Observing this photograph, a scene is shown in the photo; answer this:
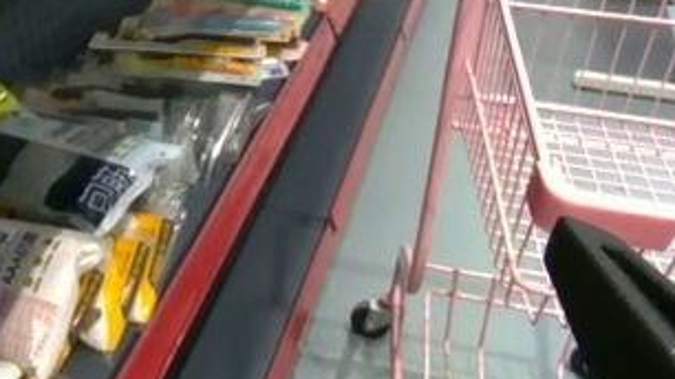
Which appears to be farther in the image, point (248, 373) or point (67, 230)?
point (248, 373)

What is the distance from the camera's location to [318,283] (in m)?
1.272

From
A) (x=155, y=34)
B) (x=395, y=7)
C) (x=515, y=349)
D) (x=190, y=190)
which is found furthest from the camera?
(x=395, y=7)

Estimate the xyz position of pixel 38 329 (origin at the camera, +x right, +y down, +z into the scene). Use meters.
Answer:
(-0.228, 0.106, 0.524)

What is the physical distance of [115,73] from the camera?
3.009 feet

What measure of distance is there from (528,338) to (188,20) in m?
0.800

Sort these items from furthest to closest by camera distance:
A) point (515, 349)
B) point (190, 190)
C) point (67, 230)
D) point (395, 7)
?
1. point (395, 7)
2. point (515, 349)
3. point (190, 190)
4. point (67, 230)

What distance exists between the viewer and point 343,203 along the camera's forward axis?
1.418 metres

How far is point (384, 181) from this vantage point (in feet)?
5.386

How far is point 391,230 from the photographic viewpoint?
4.986 ft

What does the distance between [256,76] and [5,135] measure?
37.2cm

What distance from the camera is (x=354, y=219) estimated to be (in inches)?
59.67

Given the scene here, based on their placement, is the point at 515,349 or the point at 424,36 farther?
the point at 424,36

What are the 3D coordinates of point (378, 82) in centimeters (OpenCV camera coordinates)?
(8.4, -23.6, 172.1)

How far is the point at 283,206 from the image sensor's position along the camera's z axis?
134.2 centimetres

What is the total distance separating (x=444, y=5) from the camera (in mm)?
2392

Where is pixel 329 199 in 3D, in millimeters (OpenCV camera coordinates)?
(-18, 21, 1382)

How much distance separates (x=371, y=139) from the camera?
5.282ft

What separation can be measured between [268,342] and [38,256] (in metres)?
0.580

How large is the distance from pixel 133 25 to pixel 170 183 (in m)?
0.428

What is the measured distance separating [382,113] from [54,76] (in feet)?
3.096

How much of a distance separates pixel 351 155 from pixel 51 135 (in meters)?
0.890

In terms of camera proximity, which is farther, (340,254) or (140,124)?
(340,254)
